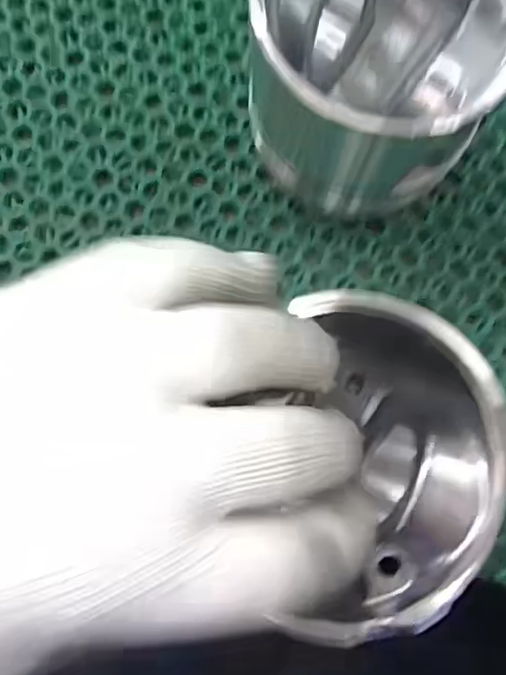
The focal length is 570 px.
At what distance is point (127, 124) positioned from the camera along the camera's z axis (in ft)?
0.865

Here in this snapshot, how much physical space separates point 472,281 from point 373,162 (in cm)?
6.9

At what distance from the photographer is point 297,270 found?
25.7 cm

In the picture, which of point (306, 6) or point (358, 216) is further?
point (358, 216)

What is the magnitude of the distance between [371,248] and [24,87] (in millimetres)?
177

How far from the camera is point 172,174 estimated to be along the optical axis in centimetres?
26.1

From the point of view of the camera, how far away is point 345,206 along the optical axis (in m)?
0.258

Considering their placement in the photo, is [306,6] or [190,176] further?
[190,176]

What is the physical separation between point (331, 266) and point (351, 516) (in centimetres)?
13.0

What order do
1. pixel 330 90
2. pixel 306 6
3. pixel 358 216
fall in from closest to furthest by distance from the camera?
pixel 306 6 → pixel 330 90 → pixel 358 216

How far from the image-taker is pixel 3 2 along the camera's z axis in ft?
0.883

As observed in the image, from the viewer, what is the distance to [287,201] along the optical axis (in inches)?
10.18

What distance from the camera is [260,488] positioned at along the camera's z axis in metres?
0.131

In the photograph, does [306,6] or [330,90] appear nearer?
[306,6]

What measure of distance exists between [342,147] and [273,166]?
32 millimetres

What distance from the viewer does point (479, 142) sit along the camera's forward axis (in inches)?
10.28

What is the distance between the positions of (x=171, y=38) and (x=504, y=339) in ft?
0.681

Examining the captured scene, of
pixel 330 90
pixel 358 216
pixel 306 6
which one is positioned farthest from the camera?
pixel 358 216

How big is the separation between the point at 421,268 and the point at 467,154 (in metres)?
0.059

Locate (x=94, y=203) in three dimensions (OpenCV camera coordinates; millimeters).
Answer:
(-72, -62, 260)

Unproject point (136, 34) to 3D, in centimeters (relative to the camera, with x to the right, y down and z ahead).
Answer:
(-5.5, -14.4, 26.7)

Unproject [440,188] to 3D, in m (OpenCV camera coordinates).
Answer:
(0.087, -0.069, 0.261)

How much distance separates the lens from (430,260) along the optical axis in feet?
0.842
